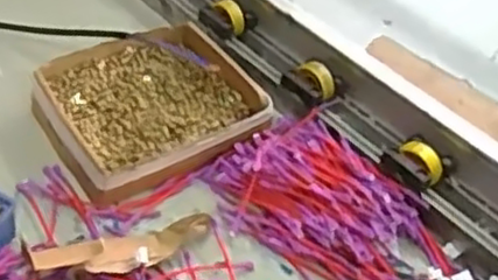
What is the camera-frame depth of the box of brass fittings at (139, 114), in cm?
87.3
